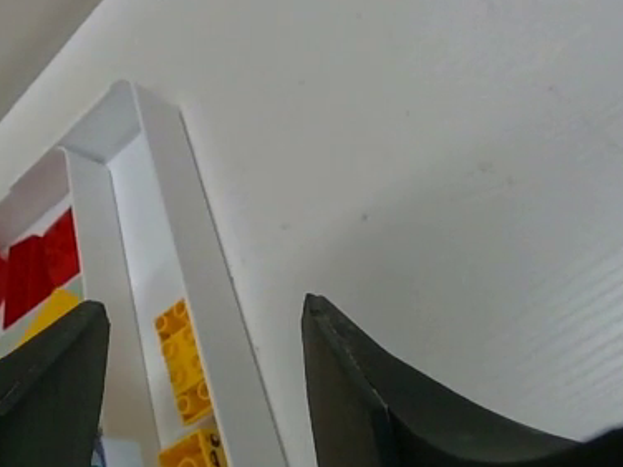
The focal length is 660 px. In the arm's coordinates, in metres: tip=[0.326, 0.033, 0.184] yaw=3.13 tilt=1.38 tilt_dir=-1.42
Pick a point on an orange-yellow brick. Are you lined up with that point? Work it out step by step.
Orange-yellow brick: at (193, 464)
Where the gripper would land, going straight down: (488, 405)
Gap right in the image ≈ -0.139 m
Gap up in the image ≈ -0.014 m
Image right, in the arm's axes = (cos(yaw), sin(yaw)) = (cos(3.13), sin(3.13)) = (-1.000, 0.012)
Image up, in the arm's axes = (-sin(yaw), cos(yaw)) = (-0.012, -1.000)
Move = gap right × image right + gap up × image up = -0.139 × (-1.000, 0.012) + (-0.014) × (-0.012, -1.000) = (0.139, 0.012) m
Target = tip + move = (0.326, 0.033) + (0.139, 0.012) = (0.465, 0.045) m
Length of the move = √(0.139² + 0.012²) = 0.140 m
Lined up (within 0.02 m)? 0.140 ≥ 0.02, so no
